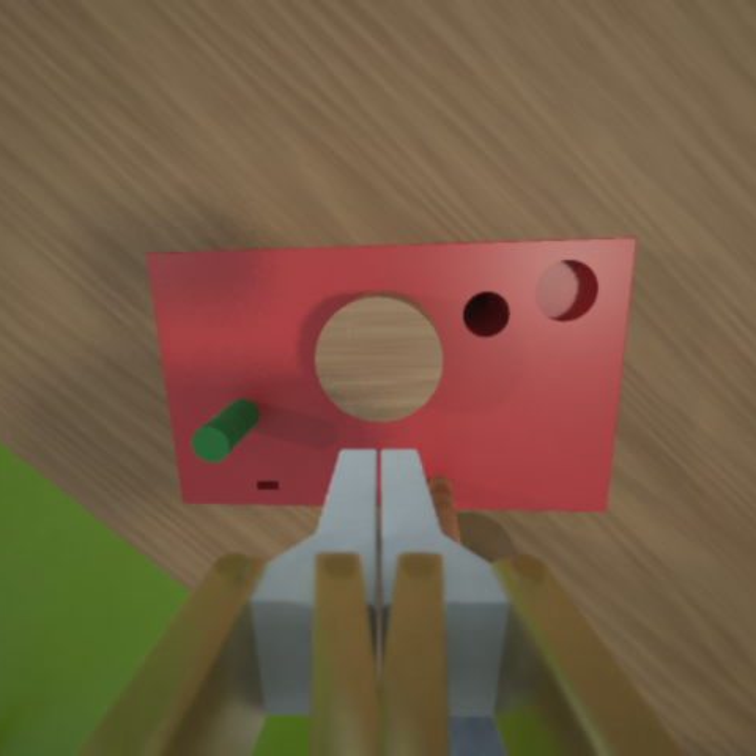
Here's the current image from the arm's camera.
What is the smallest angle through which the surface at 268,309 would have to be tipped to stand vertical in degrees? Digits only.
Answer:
90
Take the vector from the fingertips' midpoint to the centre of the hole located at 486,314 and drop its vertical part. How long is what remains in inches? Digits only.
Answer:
2
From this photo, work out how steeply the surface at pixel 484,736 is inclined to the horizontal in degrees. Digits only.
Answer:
83
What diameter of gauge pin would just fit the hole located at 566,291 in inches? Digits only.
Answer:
1
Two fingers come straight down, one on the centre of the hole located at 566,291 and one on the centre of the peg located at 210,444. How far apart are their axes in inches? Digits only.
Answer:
6
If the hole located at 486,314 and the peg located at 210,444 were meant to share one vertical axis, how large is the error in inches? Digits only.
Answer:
5
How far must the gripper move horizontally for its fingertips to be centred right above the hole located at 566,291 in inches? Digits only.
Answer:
3
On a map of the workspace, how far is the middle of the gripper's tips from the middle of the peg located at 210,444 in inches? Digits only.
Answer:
3
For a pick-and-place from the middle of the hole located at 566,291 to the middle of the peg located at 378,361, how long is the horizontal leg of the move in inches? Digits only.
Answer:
3
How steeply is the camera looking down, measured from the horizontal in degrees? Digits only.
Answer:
75
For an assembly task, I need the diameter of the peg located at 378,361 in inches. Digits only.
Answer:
2
